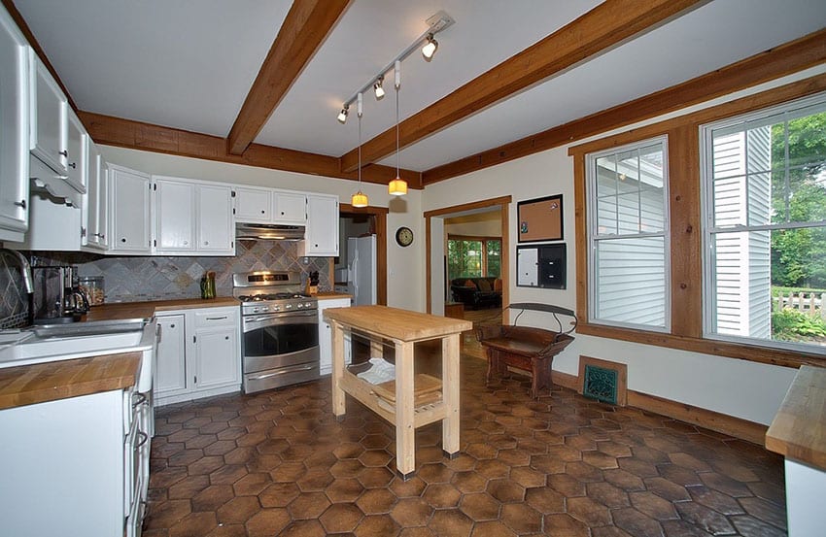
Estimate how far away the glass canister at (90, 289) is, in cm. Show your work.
Edges: (92, 275), (92, 306)
Real size ≈ 28.7 cm
Size in pixels = 306 − 275 = 31 px
Focal length ≈ 350 px
Distance = focal length × real size ÷ size in pixels = 350 × 28.7 ÷ 31 = 324.0 cm
